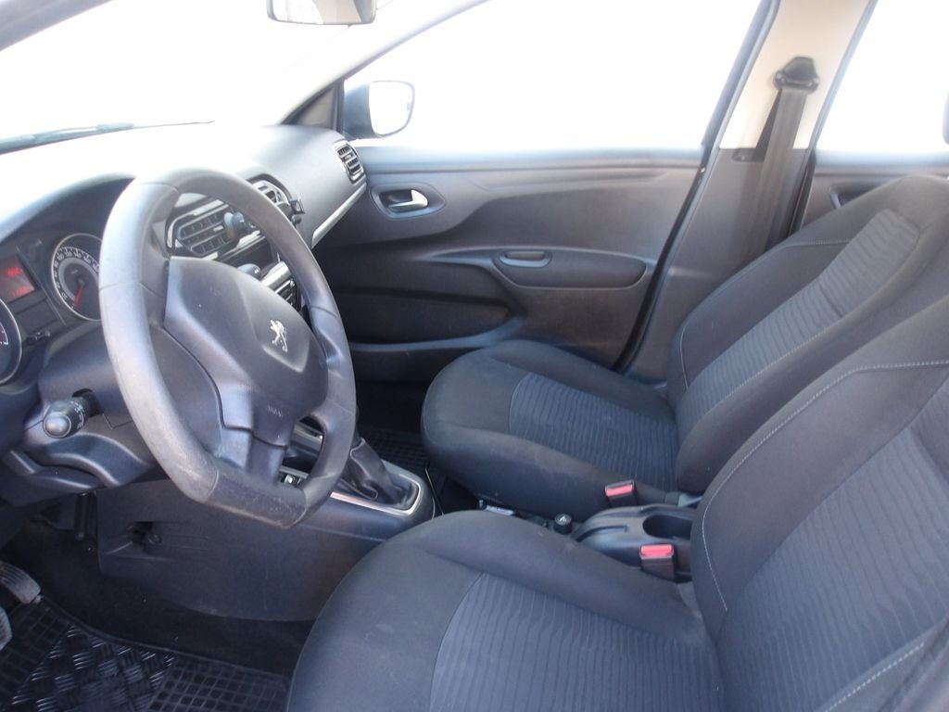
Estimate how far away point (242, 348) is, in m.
0.719
